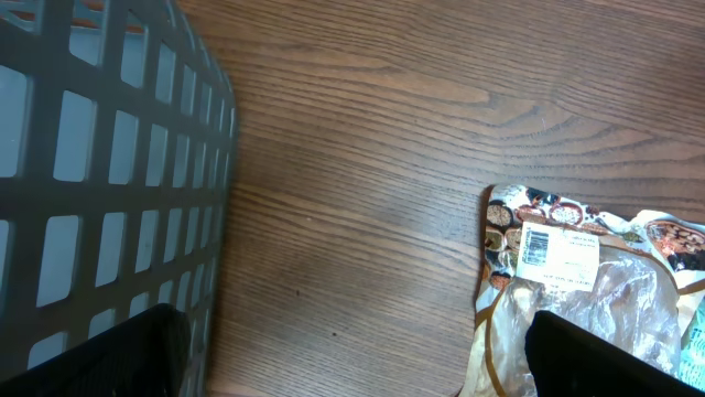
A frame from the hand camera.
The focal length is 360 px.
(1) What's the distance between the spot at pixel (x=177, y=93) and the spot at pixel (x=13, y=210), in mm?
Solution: about 99 mm
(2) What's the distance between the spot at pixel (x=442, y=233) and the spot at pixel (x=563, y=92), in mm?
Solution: about 148 mm
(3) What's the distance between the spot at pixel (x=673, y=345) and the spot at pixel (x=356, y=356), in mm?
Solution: about 221 mm
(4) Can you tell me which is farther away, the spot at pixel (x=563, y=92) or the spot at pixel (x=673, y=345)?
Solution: the spot at pixel (x=563, y=92)
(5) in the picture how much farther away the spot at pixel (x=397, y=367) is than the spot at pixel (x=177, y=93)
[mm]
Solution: about 117 mm
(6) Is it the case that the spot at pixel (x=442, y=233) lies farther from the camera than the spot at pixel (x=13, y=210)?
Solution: yes
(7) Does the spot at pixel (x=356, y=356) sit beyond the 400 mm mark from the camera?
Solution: no
